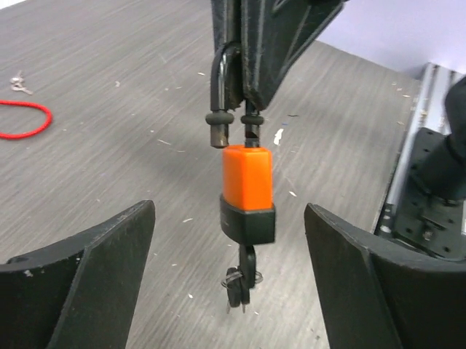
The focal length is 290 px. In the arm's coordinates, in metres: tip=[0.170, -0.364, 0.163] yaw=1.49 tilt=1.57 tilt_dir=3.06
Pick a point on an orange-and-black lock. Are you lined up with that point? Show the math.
Orange-and-black lock: pixel (246, 199)
Where the gripper would land if it went straight down: (228, 208)
Error right in the picture ≈ 0.005 m
Error up in the picture ≈ -0.014 m, after correcting for the viewing angle (in raw pixels, the point is above the landing spot)
Picture right, in the arm's axes = (cos(yaw), sin(yaw)) = (cos(1.49), sin(1.49)) = (0.081, 0.997)
Picture up, in the arm's axes = (-sin(yaw), cos(yaw)) = (-0.997, 0.081)
Move = error right × picture right + error up × picture up = 0.005 × (0.081, 0.997) + (-0.014) × (-0.997, 0.081) = (0.014, 0.004) m
New position = tip + move = (0.170, -0.364) + (0.014, 0.004) = (0.184, -0.360) m
Length of the move = √(0.014² + 0.004²) = 0.015 m
Lined up (within 0.02 m)? 0.015 < 0.02, so yes
